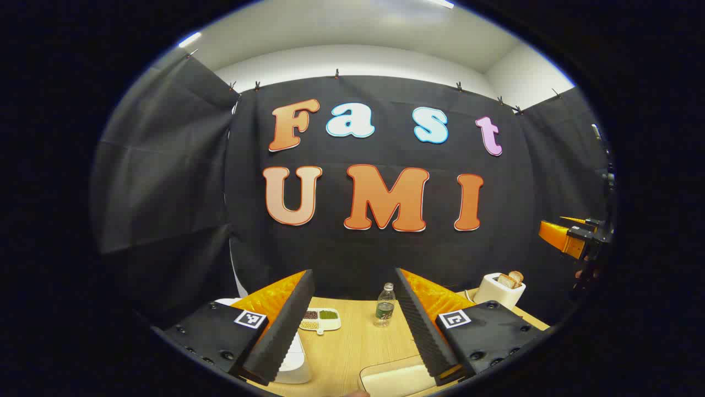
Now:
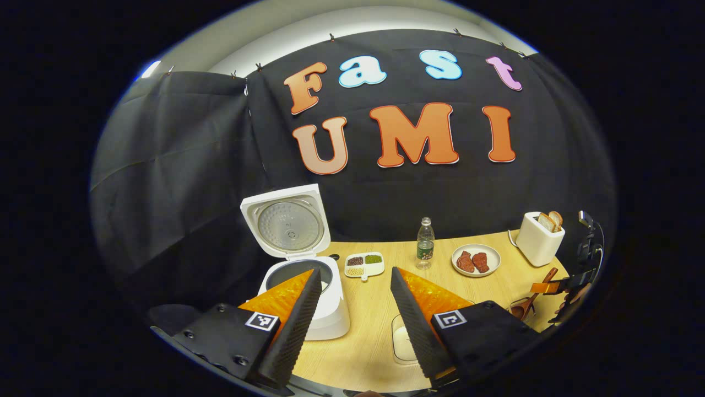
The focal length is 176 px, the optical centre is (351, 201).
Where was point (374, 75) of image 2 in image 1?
[363, 127]
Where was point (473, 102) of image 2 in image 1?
[450, 169]
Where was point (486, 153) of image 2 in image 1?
[452, 221]
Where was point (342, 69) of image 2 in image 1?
[334, 114]
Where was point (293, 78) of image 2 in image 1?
[283, 110]
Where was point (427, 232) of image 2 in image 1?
[388, 295]
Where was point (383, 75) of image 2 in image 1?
[371, 129]
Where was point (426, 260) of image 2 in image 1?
[384, 319]
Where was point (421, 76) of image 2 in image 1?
[407, 136]
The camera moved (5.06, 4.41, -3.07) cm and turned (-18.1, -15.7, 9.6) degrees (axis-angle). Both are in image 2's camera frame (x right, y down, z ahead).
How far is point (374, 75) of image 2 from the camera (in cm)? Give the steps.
Match in image 1: (363, 127)
Lens distortion: too large to triangulate
Estimated depth ~ 61.4 cm
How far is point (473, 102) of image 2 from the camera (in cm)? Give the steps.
Match in image 1: (450, 169)
Lens distortion: too large to triangulate
Estimated depth ~ 48.5 cm
